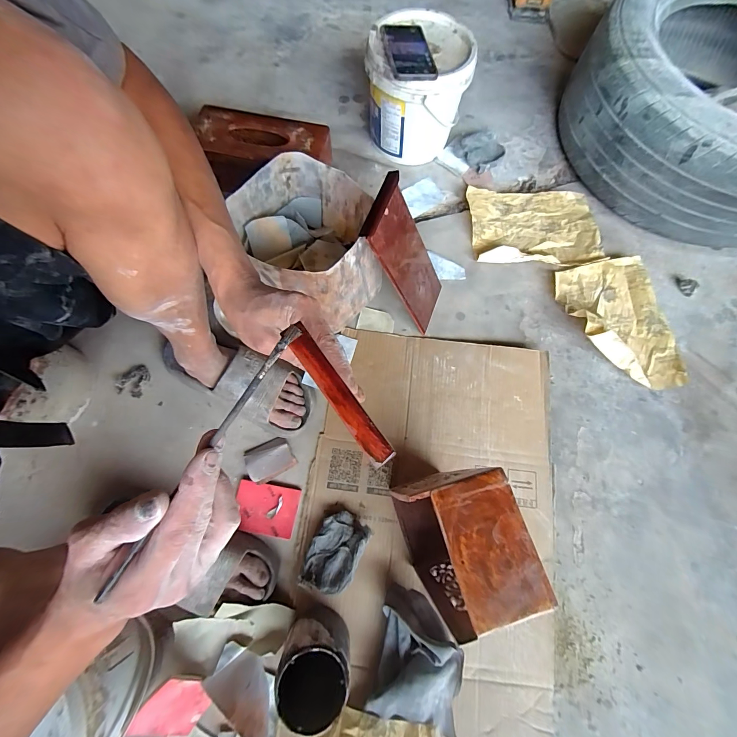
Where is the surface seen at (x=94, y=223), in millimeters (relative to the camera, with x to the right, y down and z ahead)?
(-186, -99, 234)

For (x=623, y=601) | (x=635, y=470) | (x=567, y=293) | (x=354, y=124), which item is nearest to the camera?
(x=623, y=601)

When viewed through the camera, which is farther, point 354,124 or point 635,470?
point 354,124

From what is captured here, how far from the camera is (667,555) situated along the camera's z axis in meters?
0.559

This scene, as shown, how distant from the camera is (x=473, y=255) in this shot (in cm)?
70.0

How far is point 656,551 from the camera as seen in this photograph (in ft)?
1.841

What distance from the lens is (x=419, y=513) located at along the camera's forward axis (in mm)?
540

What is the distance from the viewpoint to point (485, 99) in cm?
83.7

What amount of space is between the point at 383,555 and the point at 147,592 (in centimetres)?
40.1

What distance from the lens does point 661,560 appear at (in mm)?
557

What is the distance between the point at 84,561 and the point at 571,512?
63.7 cm

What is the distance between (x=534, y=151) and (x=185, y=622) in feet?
3.653

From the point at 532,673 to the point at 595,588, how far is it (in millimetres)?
158

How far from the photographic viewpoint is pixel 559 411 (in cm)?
62.1

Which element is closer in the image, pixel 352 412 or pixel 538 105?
pixel 352 412

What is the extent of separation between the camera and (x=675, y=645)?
1.733ft

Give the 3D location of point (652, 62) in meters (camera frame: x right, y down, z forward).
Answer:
(0.487, -0.524, 0.590)

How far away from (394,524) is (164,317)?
1.434 ft

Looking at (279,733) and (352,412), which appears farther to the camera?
(279,733)

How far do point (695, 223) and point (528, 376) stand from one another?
0.447 metres

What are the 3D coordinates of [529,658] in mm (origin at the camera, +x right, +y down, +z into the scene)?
(235, 423, 503)

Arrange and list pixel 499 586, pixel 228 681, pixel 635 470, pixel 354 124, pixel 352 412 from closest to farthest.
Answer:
pixel 352 412
pixel 499 586
pixel 228 681
pixel 635 470
pixel 354 124

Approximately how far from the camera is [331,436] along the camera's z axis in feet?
1.917
